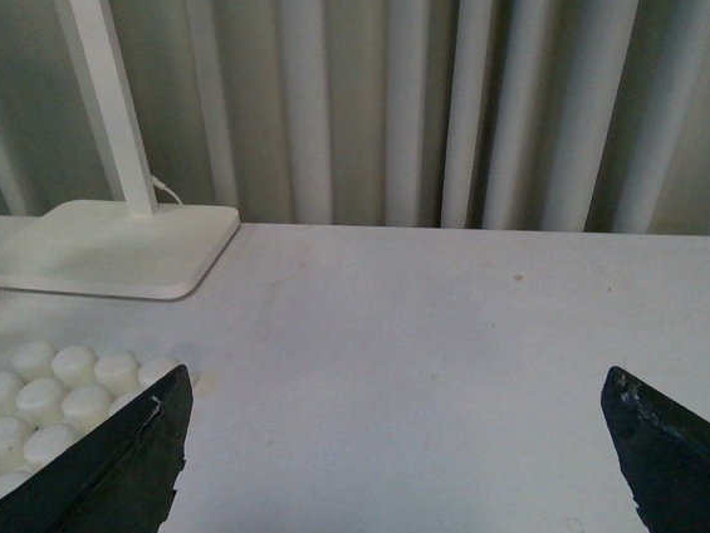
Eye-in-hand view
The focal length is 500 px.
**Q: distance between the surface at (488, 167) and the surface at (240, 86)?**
27.4 cm

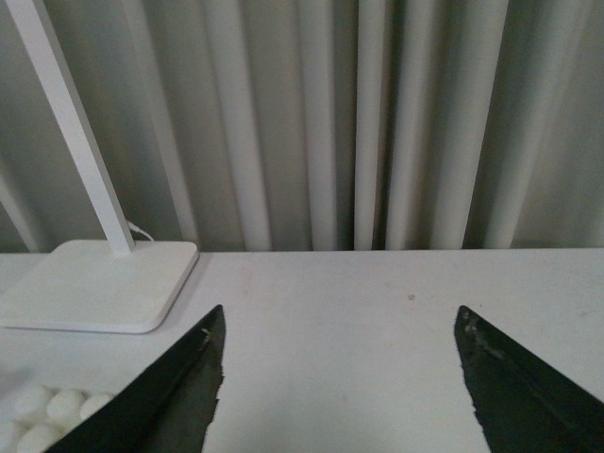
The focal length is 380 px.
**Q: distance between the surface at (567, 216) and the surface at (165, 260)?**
55.1 cm

